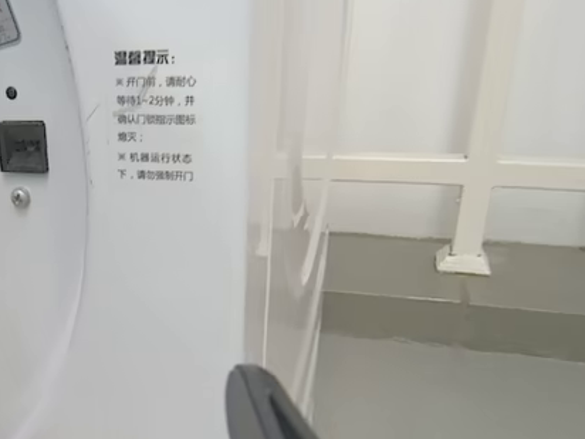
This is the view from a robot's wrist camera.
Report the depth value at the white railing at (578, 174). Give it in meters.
1.237
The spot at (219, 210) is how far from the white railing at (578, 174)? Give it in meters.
1.065
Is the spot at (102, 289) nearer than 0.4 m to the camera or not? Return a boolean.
True
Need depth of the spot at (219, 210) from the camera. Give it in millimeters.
267
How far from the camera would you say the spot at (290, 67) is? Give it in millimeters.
322
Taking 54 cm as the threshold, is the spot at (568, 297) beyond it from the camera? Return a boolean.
True
